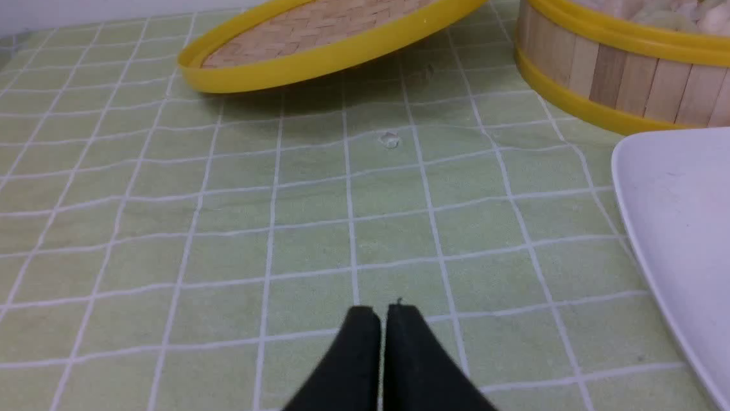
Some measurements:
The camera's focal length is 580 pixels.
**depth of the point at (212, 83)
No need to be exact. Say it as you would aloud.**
thirty-nine centimetres

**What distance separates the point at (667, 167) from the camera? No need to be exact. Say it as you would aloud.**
thirty-three centimetres

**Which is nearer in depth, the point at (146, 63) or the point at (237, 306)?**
the point at (237, 306)

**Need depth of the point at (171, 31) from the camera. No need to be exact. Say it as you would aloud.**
fifty-six centimetres

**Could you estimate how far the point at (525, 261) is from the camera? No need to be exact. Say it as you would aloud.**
thirty-one centimetres

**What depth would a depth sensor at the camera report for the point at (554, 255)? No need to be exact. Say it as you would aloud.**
thirty-one centimetres

